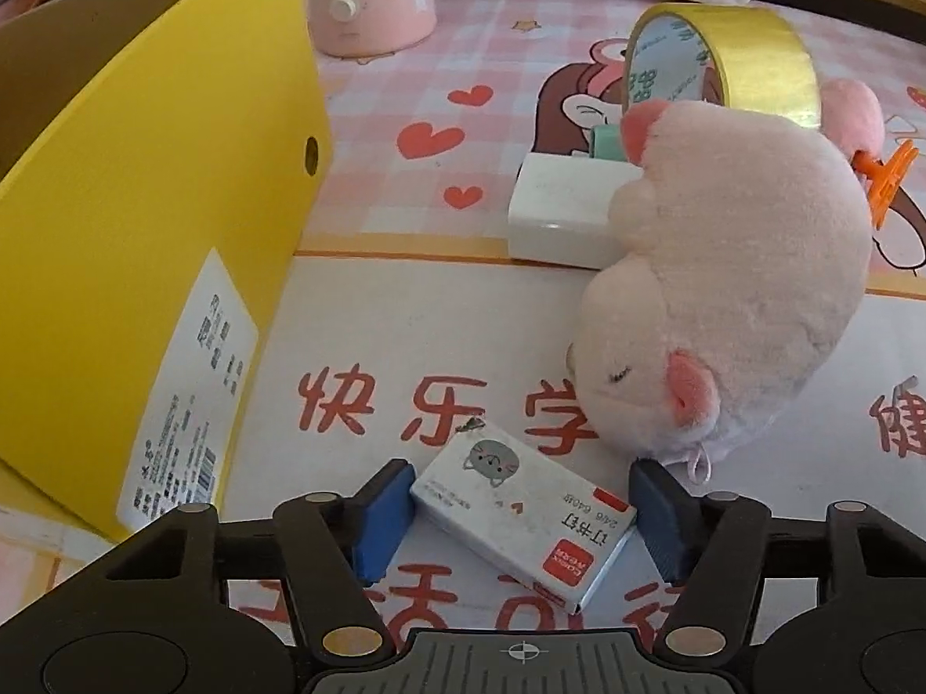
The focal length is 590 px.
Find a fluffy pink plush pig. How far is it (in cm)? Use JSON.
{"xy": [728, 274], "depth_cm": 13.6}
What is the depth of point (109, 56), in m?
0.211
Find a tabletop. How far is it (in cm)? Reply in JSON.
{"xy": [485, 56], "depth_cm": 33.6}
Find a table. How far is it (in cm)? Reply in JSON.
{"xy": [798, 487], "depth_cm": 16.3}
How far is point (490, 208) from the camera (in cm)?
24.2
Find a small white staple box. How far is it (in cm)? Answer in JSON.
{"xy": [525, 512], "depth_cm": 14.3}
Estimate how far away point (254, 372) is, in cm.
18.8
